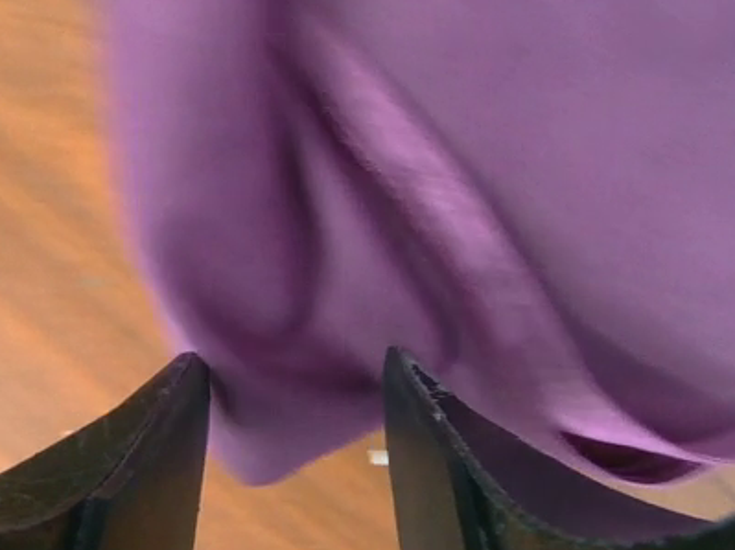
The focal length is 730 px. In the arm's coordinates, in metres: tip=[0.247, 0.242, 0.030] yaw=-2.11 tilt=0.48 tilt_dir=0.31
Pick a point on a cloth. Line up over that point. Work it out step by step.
Cloth: pixel (500, 102)
Where the gripper would land: (308, 343)
Error right in the picture ≈ 0.031 m
Error up in the picture ≈ 0.053 m
Picture right, in the arm's axes = (cos(yaw), sin(yaw)) = (cos(-2.11), sin(-2.11)) = (-0.513, -0.858)
Picture up, in the arm's axes = (-sin(yaw), cos(yaw)) = (0.858, -0.513)
Move = error right × picture right + error up × picture up = 0.031 × (-0.513, -0.858) + 0.053 × (0.858, -0.513) = (0.030, -0.054) m
Target = tip + move = (0.247, 0.242) + (0.030, -0.054) = (0.277, 0.188) m
Length of the move = √(0.030² + (-0.054)²) = 0.062 m
Already lined up (within 0.02 m)? 0.062 ≥ 0.02, so no
